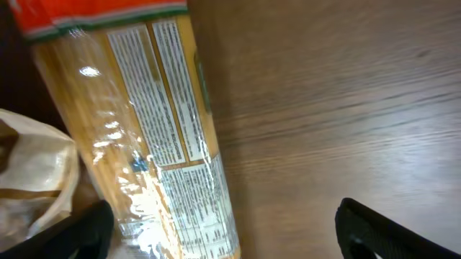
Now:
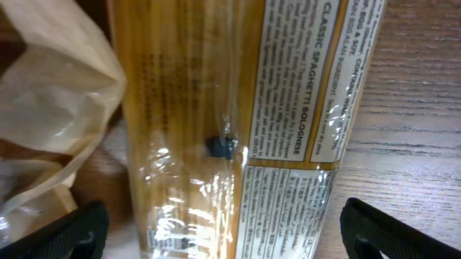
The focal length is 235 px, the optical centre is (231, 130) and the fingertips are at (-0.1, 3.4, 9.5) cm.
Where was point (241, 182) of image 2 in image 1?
[158, 181]
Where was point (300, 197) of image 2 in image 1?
[195, 182]
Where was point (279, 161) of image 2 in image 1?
[173, 165]
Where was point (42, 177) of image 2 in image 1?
[48, 208]
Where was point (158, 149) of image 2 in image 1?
[107, 174]
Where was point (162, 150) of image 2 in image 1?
[109, 174]
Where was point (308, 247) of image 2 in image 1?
[217, 212]
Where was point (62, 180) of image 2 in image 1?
[62, 207]
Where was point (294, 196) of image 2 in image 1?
[192, 183]
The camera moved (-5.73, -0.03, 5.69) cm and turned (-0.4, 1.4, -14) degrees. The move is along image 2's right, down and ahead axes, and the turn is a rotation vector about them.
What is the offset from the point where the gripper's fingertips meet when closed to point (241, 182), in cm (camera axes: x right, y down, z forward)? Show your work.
Same point in image 1: (158, 181)
Lens distortion: small
Without the rotation = (158, 181) rotated by (0.4, -1.4, 14) degrees = (142, 160)
Parallax in x = 142 − 241 = -99 px
Pixels from centre = 142 − 231 = -89 px
Depth = (focal length × move right − pixels from centre × move ahead) / parallax = (235 × (-5.73) − (-89) × 5.69) / (-99) = (-1346.55 − (-506.41)) / (-99) = -840.14 / (-99) = 8.5 cm
Right of the camera = (x − centre x) × depth / focal length = (241 − 231) × 8.5 / 235 = 0.4 cm
Down from the camera = (y − centre y) × depth / focal length = (182 − 130) × 8.5 / 235 = 1.9 cm
From the fingertips = (right, down, depth) − fingertips = (0.4, 1.9, 8.5) − (-0.1, 3.4, 9.5) = (0.5, -1.5, -1.0) cm
Is that point where the fingertips would close? maybe
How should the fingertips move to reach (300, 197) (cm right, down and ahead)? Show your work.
Same point in image 1: (195, 182)
Lens distortion: small
Without the rotation = (195, 182) rotated by (0.4, -1.4, 14) degrees = (178, 170)
Parallax in x = 178 − 300 = -122 px
Pixels from centre = 178 − 231 = -53 px
Depth = (focal length × move right − pixels from centre × move ahead) / parallax = (235 × (-5.73) − (-53) × 5.69) / (-122) = (-1346.55 − (-301.57)) / (-122) = -1044.98 / (-122) = 8.6 cm
Right of the camera = (x − centre x) × depth / focal length = (300 − 231) × 8.6 / 235 = 2.5 cm
Down from the camera = (y − centre y) × depth / focal length = (197 − 130) × 8.6 / 235 = 2.5 cm
From the fingertips = (right, down, depth) − fingertips = (2.5, 2.5, 8.6) − (-0.1, 3.4, 9.5) = (2.6, -0.9, -0.9) cm
Is that point where the fingertips would close? maybe
